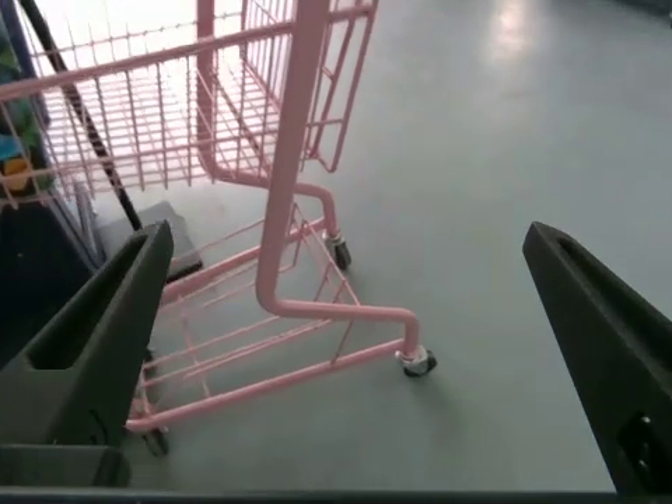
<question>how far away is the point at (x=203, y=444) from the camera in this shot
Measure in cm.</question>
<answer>Around 89 cm.</answer>
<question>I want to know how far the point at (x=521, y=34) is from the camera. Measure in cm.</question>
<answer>Around 213 cm.</answer>
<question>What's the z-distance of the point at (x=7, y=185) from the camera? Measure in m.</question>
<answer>Around 0.44 m.</answer>
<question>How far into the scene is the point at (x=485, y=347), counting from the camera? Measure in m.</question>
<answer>Around 1.05 m.</answer>
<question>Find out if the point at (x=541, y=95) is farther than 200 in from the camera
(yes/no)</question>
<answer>No.</answer>
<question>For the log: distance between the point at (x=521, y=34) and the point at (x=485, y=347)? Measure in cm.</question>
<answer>Around 168 cm.</answer>
